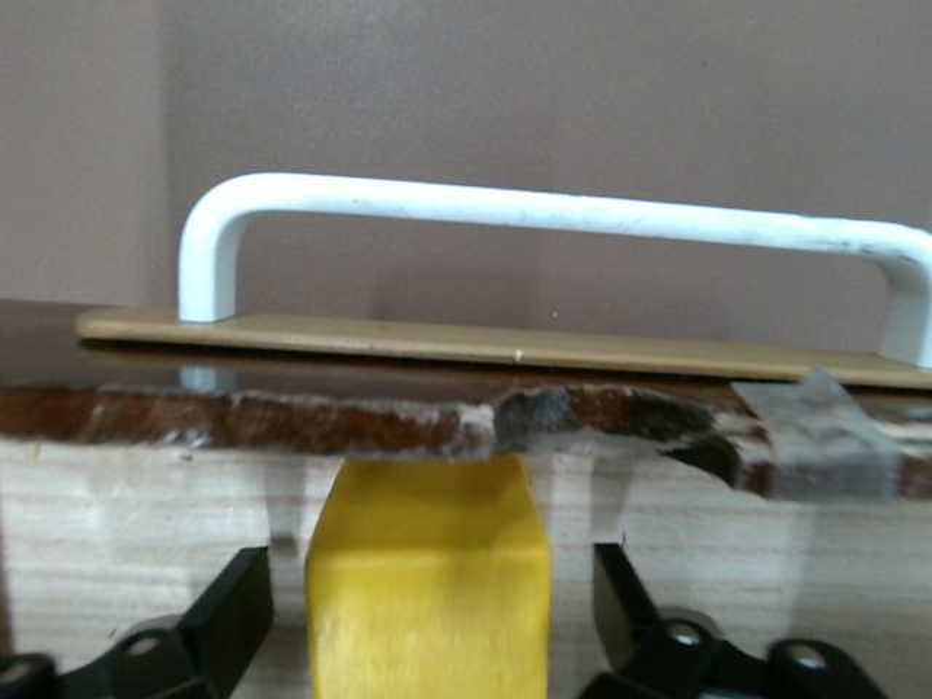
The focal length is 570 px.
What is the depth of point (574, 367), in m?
0.110
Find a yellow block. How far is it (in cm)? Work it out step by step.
Pixel: (428, 571)
Opposite edges: (306, 577), (549, 577)
Apparent span = 549 − 306 = 243 px
Real span ≈ 4.6 cm
Depth = focal length × real span / apparent span = 570 × 4.6 / 243 = 10.8 cm
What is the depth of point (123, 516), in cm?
15.0
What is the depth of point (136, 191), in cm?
24.5
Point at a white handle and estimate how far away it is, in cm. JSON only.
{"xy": [900, 248], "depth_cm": 11.8}
